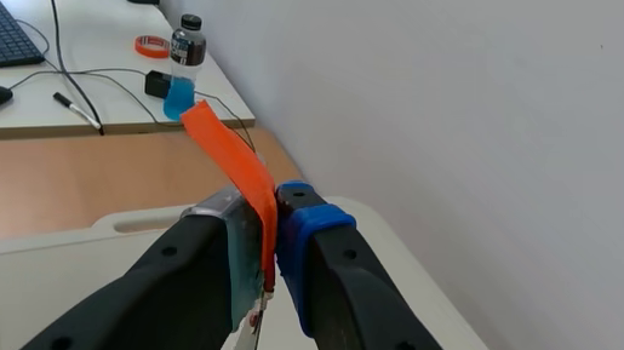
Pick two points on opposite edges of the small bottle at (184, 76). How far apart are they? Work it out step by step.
Actual span ~ 21.2 cm
Edges: (180, 115), (191, 15)
Span in pixels = sqrt((191 - 180)**2 + (115 - 15)**2) = 101 px
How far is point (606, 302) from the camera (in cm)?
53.3
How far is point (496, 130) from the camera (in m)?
0.623
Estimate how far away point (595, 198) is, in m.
0.530
